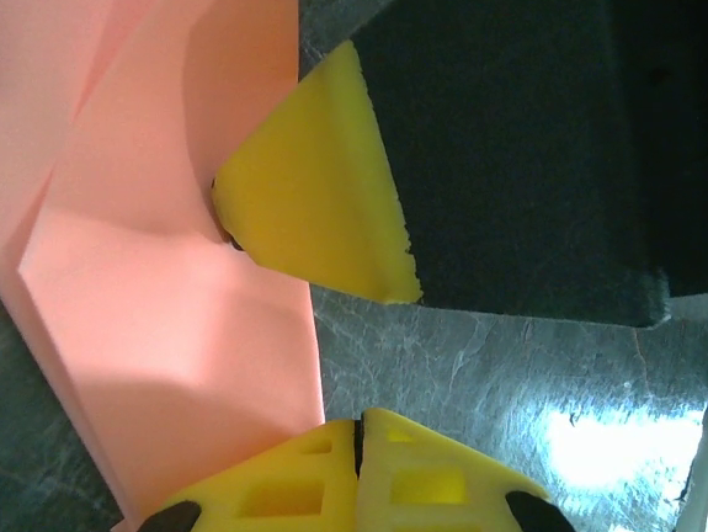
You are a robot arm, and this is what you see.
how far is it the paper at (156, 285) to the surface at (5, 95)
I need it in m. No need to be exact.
0.03
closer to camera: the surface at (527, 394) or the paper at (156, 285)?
paper at (156, 285)
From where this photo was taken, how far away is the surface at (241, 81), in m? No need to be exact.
0.09
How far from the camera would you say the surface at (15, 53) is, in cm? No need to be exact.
7
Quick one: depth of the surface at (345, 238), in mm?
66
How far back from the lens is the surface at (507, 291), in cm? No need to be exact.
6
